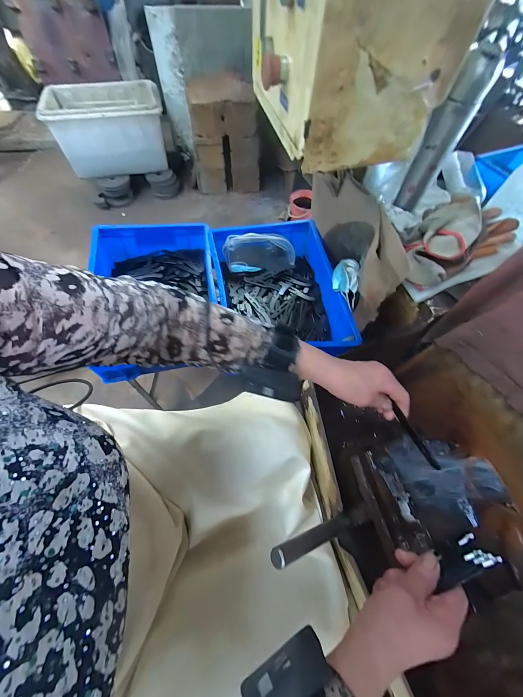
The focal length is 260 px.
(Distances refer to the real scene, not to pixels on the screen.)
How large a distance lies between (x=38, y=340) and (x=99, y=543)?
0.469 feet

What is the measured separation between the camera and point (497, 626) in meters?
0.379

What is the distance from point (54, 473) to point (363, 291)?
0.522 m

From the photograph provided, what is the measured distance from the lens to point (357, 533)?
38.7 centimetres

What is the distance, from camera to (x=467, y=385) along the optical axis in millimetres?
400

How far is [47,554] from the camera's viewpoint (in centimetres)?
15.7

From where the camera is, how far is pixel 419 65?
0.327 metres

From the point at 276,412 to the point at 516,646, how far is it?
44.0cm

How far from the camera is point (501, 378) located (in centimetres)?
35.5

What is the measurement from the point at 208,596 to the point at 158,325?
1.165 feet

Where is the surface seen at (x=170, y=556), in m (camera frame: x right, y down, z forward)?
(-0.118, 0.269, 0.342)

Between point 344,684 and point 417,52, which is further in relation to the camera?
point 417,52

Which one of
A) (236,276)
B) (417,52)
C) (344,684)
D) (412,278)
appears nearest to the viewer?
(344,684)

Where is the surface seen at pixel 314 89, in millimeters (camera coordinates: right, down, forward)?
(65, -316, 323)

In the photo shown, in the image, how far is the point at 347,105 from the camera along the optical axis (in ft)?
1.124

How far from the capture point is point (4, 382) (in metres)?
0.184

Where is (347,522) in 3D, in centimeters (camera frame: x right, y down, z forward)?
(11.5, 23.3, 35.3)

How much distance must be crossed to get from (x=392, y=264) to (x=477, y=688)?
58.1cm

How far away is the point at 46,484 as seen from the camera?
6.68 inches

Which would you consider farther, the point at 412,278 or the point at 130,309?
the point at 412,278

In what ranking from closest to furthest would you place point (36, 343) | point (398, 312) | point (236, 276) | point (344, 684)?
point (36, 343)
point (344, 684)
point (398, 312)
point (236, 276)

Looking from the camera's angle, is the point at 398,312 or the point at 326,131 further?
the point at 398,312

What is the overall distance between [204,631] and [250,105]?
2.262 m
